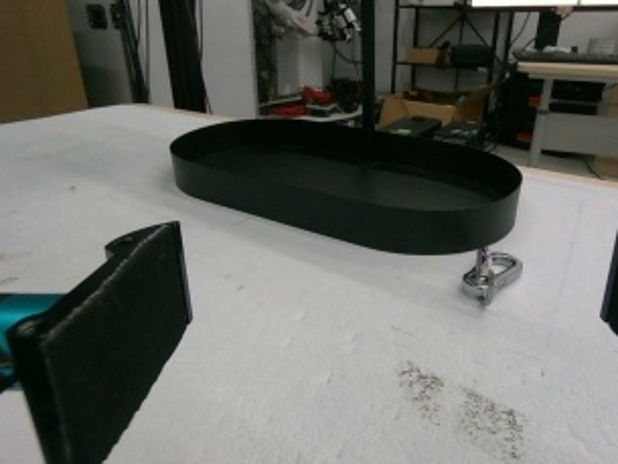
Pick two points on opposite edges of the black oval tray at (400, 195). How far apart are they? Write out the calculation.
Real size ≈ 25.3 cm
Opposite edges: (173, 158), (515, 212)
Size in pixels = √((515 - 173)² + (212 - 158)²) = 346 px
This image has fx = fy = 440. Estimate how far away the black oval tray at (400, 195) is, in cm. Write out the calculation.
Distance = focal length × real size / size in pixels = 440 × 25.3 / 346 = 32.2 cm
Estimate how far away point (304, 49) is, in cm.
300.4
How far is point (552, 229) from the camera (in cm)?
29.7
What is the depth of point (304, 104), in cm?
288.5
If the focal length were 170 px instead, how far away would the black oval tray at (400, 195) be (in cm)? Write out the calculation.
Distance = focal length × real size / size in pixels = 170 × 25.3 / 346 = 12.4 cm
